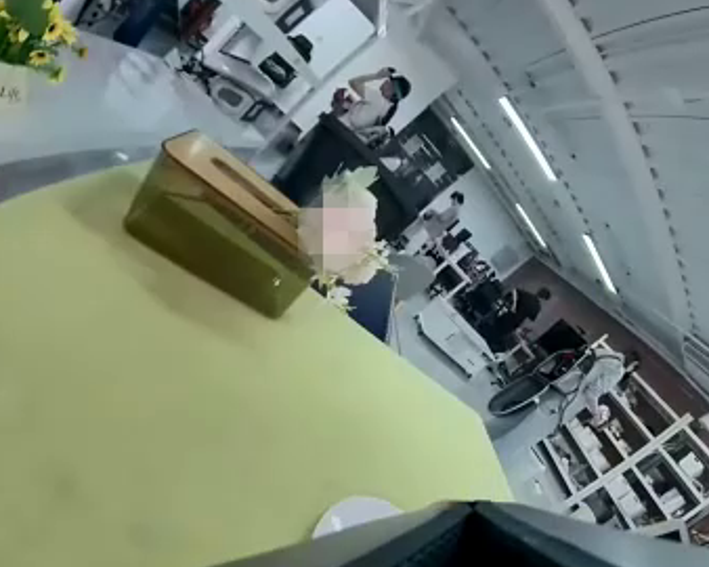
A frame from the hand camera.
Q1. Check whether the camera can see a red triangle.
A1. No.

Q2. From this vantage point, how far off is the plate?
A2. 0.8 feet.

